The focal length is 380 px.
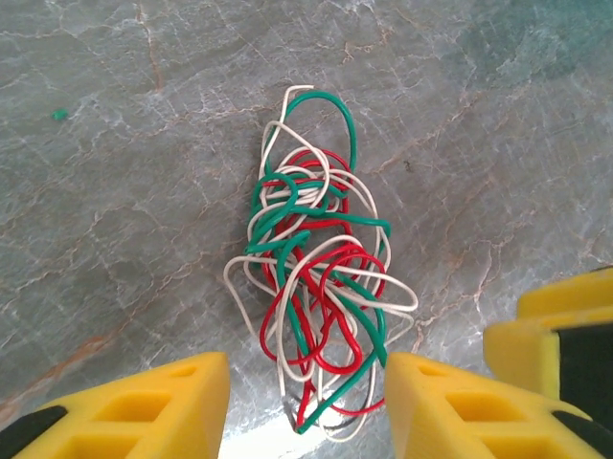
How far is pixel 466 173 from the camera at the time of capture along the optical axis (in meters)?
0.241

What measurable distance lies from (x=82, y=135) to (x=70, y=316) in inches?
2.83

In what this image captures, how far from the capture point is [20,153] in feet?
0.464

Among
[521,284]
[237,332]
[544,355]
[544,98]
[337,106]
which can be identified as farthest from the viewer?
[544,98]

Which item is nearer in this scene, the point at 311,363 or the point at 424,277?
the point at 311,363

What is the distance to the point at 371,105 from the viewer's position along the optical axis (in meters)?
0.216

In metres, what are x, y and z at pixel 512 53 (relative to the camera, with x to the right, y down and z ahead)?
(0.159, -0.134, 0.282)

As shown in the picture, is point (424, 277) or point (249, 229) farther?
point (424, 277)

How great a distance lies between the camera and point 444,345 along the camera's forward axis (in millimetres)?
212

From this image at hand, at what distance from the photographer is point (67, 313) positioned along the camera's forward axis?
0.140 metres

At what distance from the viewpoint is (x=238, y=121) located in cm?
18.0

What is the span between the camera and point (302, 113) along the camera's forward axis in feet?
0.643

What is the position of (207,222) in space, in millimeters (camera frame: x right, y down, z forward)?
(-42, -4, 167)

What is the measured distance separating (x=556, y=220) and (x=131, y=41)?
293 mm

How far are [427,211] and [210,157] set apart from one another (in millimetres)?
128

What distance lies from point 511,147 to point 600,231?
0.358 feet

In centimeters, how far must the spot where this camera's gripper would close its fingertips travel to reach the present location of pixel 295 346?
8.4

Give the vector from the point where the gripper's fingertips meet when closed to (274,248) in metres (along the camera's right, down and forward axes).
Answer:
(-0.012, -0.027, 0.060)

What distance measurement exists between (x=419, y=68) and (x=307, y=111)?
0.091m

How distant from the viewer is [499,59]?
27.3 cm

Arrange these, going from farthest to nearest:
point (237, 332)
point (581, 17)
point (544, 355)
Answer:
point (581, 17), point (237, 332), point (544, 355)

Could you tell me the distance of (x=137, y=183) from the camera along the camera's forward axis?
0.157 meters

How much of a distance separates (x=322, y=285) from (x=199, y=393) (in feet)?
0.246

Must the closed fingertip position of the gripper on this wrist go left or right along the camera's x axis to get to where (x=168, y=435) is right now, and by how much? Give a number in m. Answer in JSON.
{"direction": "left", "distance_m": 0.022}

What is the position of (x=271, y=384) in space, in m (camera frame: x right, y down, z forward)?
(-0.014, 0.069, 0.168)

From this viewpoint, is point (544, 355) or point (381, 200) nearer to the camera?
point (544, 355)

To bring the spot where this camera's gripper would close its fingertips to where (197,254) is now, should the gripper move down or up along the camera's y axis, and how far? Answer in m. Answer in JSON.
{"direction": "up", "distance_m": 0.024}
